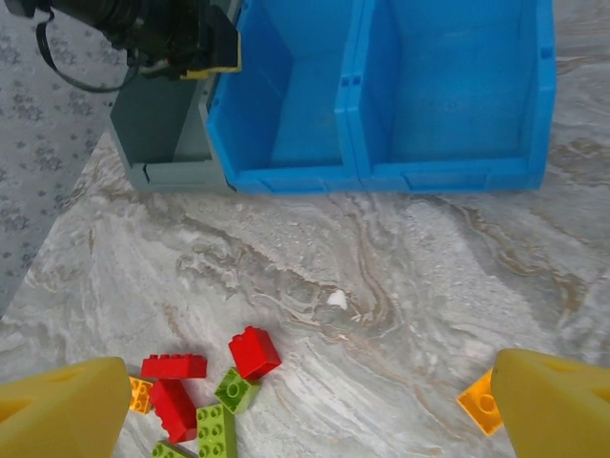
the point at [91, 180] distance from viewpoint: 61.9 centimeters
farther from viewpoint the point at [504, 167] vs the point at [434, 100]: The point at [434, 100]
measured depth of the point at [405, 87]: 42.8 centimeters
